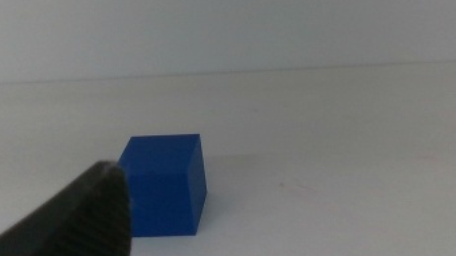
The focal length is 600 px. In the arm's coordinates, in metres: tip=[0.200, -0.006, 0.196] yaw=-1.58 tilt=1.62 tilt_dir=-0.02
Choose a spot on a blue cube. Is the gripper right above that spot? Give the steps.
Blue cube: at (164, 185)
Spot straight below the gripper: below the image
Offset right in the image ≈ -0.088 m
Offset up in the image ≈ 0.244 m
Image right, in the arm's axes = (cos(yaw), sin(yaw)) = (cos(-1.58), sin(-1.58)) = (-0.009, -1.000)
Image up, in the arm's axes = (-sin(yaw), cos(yaw)) = (1.000, -0.009)
Move = offset right × image right + offset up × image up = -0.088 × (-0.009, -1.000) + 0.244 × (1.000, -0.009) = (0.245, 0.086) m
New position = tip + move = (0.200, -0.006) + (0.245, 0.086) = (0.445, 0.080) m
Distance to move = √(0.245² + 0.086²) = 0.260 m
Lined up (within 0.02 m)? 0.260 ≥ 0.02, so no
